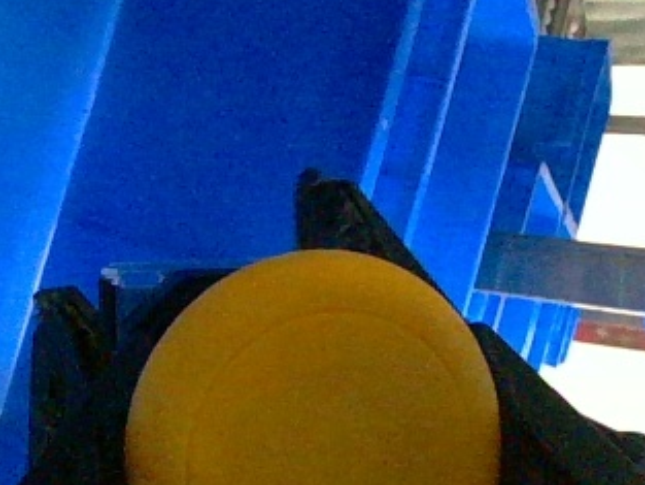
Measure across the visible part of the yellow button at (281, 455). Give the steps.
True size ≈ 3.5 cm
Edges: (129, 464), (497, 444)
Size in the image = √((497 − 129)² + (464 − 444)²) = 369 px
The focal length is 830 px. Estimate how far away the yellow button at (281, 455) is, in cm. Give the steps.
Depth = focal length × true size ÷ size in the image = 830 × 3.5 ÷ 369 = 7.9 cm
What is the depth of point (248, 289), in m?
0.080
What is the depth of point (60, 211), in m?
0.468
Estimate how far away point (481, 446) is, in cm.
7.9
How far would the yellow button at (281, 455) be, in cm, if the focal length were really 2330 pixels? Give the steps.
Depth = focal length × true size ÷ size in the image = 2330 × 3.5 ÷ 369 = 22.1 cm
